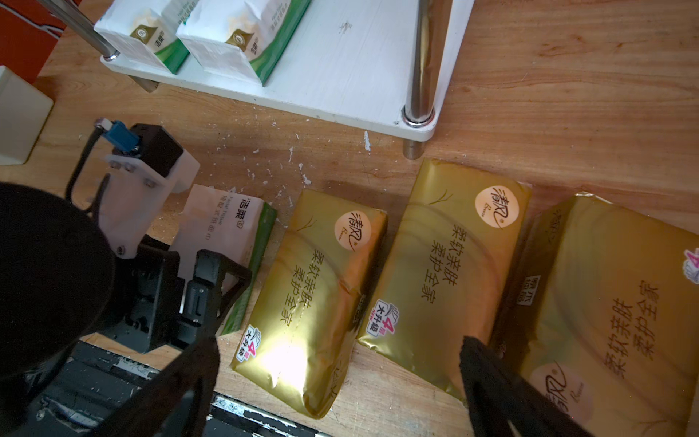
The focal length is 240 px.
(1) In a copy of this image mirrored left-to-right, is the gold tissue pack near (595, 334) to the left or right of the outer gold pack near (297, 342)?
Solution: left
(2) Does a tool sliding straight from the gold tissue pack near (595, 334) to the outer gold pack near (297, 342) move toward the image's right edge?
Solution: no
